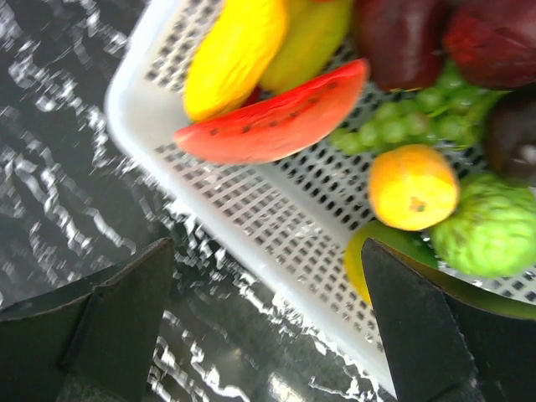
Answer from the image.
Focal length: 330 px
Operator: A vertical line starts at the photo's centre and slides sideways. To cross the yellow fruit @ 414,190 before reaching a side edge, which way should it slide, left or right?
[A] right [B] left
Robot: A
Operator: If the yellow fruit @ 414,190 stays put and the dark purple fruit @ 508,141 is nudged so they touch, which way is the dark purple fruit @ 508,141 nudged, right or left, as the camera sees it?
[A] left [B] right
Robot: A
